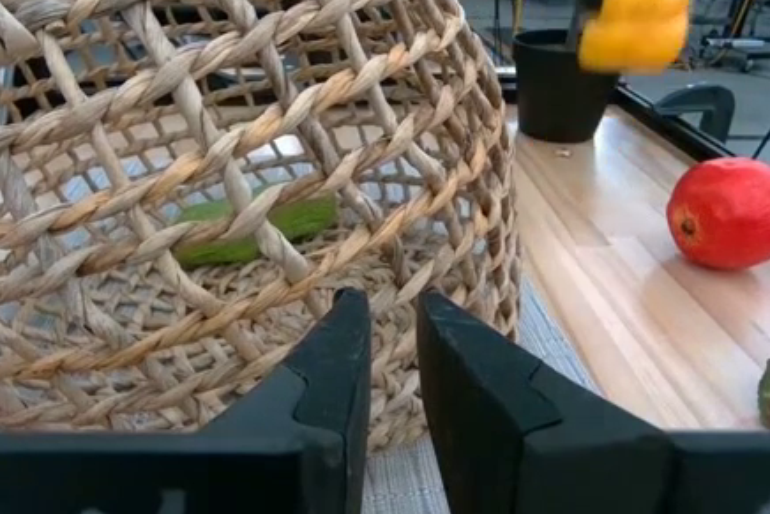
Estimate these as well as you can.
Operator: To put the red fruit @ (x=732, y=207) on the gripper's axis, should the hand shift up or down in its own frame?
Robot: Down
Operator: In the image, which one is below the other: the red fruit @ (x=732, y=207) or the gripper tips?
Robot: The gripper tips
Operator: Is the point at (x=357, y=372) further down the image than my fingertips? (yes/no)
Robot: Yes
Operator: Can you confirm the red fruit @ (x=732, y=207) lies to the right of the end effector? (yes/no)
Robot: Yes
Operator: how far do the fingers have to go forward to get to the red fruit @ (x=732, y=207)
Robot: 24.9 centimetres
